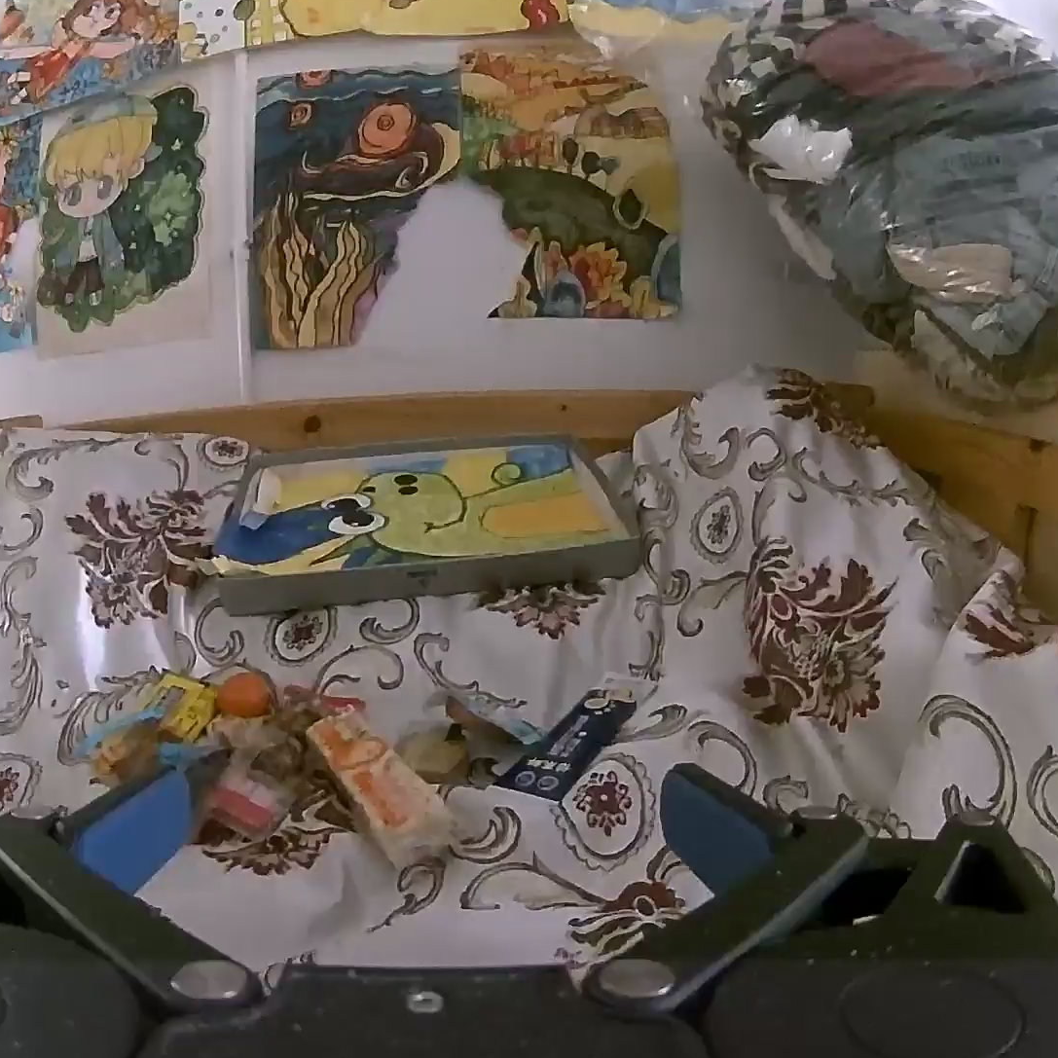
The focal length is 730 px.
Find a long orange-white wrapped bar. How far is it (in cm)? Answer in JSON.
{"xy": [381, 773], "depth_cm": 37.5}
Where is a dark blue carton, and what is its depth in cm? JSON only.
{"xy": [565, 738], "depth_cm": 43.9}
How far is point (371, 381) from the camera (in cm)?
83.3
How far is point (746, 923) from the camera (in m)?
0.062
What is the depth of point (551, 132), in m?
0.725
